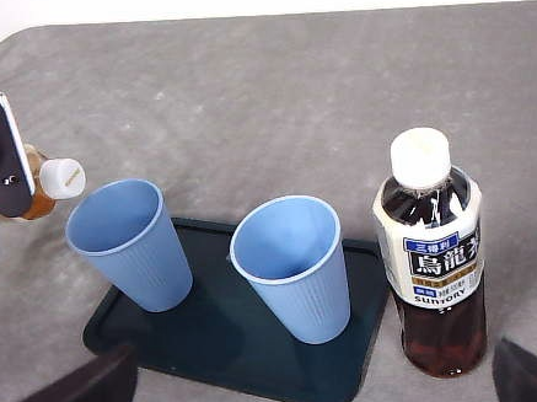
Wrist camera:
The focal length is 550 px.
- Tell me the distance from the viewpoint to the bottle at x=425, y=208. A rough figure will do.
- That's 300 mm.
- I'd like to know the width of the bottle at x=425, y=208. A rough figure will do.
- Just about 57 mm.
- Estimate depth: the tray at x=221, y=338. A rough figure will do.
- It's roughly 481 mm from the lens.
